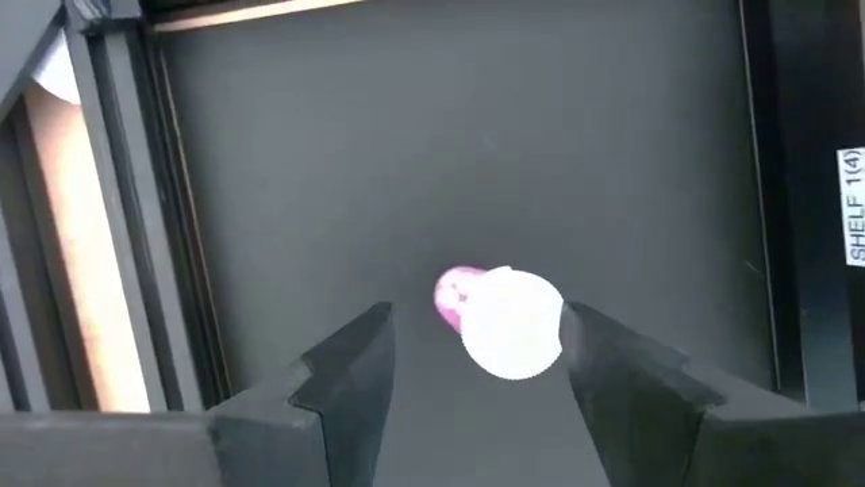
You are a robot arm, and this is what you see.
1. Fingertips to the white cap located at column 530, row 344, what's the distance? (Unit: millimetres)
Something like 15 mm.
